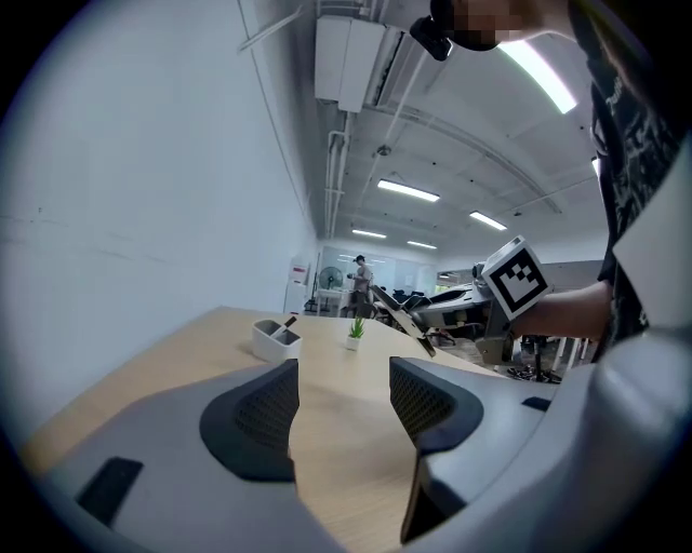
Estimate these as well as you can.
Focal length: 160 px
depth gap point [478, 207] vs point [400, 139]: 4.6 ft
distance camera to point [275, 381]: 0.2 ft
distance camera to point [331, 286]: 16.4 ft
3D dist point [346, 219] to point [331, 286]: 7.4 ft
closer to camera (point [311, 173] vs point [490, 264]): point [490, 264]
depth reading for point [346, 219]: 17.2 ft
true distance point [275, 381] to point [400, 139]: 11.8 ft
